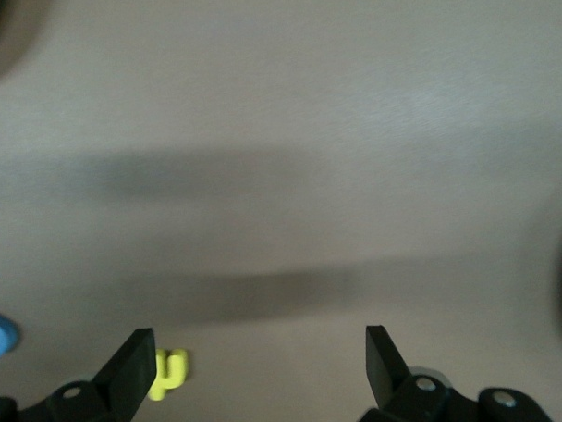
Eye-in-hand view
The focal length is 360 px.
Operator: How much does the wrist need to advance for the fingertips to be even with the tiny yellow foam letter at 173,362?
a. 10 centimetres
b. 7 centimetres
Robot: b.
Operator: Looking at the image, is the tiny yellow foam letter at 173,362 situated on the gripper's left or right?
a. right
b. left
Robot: b.
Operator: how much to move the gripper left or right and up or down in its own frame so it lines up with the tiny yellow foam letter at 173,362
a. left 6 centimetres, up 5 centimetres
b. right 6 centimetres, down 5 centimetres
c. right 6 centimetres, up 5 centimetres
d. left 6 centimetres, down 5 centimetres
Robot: d.
